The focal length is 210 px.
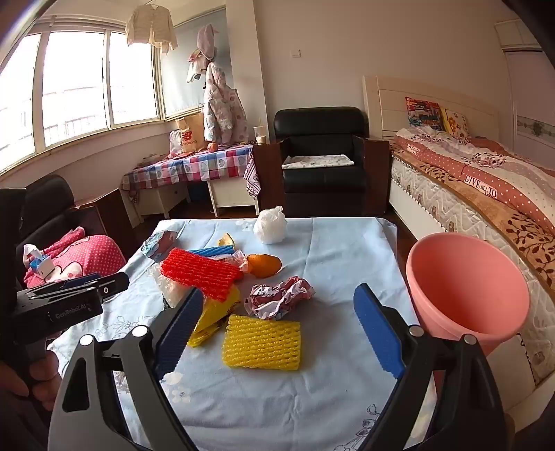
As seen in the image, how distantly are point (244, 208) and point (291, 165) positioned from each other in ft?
1.984

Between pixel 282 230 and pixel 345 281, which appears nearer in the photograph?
pixel 345 281

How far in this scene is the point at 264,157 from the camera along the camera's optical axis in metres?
1.370

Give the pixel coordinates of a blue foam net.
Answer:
(212,250)

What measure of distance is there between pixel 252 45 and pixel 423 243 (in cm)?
216.0

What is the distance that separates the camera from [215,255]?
317 mm

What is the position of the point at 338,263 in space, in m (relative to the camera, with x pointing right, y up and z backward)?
(0.095, -0.054, -0.326)

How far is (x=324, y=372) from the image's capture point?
0.174 m

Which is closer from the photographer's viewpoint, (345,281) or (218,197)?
(345,281)

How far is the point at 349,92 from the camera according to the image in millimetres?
1643

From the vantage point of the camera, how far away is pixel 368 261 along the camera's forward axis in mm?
317

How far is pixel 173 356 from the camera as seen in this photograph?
0.228ft

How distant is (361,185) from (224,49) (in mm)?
1902

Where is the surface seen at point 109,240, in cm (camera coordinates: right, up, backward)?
(-81.8, -5.5, -79.7)

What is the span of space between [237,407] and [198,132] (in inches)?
76.24

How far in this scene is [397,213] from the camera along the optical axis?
55.68 inches

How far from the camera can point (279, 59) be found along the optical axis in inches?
62.47

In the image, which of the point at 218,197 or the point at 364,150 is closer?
the point at 364,150
